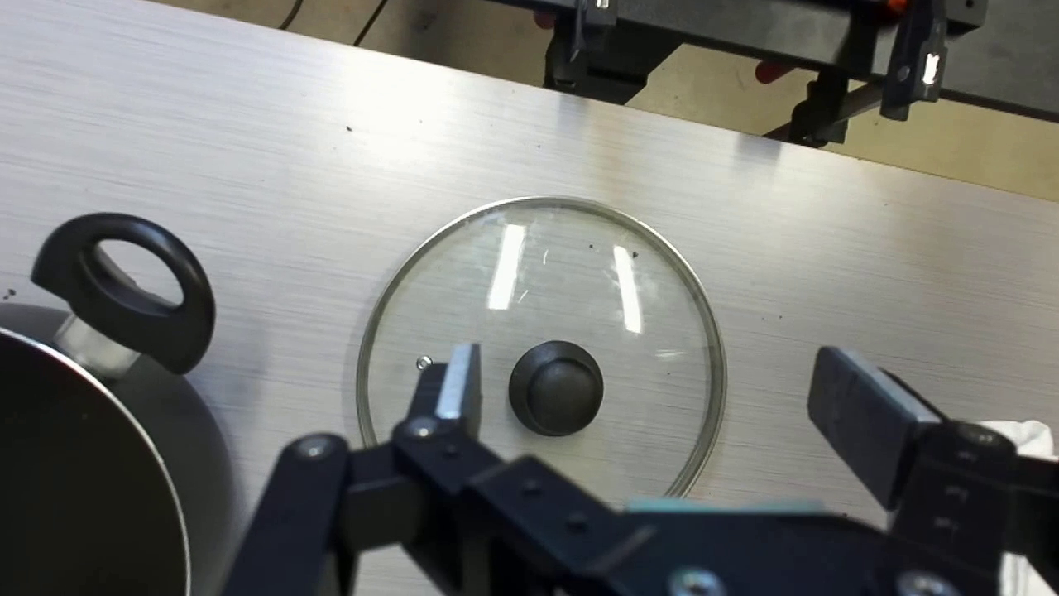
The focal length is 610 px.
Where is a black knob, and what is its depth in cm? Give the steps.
Position in the image: (557, 377)
Edges: (555, 340), (555, 435)
Size in pixels = 435 - 340 = 95 px
Actual size: about 5.9 cm
Depth = focal length * actual size / size in pixels = 610 * 5.9 / 95 = 37.9 cm
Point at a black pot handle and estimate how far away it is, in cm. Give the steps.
Position in the image: (163, 329)
Edges: (51, 233), (212, 328)
Size in pixels = sqrt((212 - 51)^2 + (328 - 233)^2) = 187 px
Actual size: about 8.4 cm
Depth = focal length * actual size / size in pixels = 610 * 8.4 / 187 = 27.4 cm
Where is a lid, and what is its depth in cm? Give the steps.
Position in the image: (546, 280)
Edges: (379, 300), (725, 380)
Size in pixels = sqrt((725 - 379)^2 + (380 - 300)^2) = 355 px
Actual size: about 24.7 cm
Depth = focal length * actual size / size in pixels = 610 * 24.7 / 355 = 42.4 cm
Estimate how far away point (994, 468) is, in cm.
10.4
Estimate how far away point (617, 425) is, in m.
0.419
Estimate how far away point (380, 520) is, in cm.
11.1
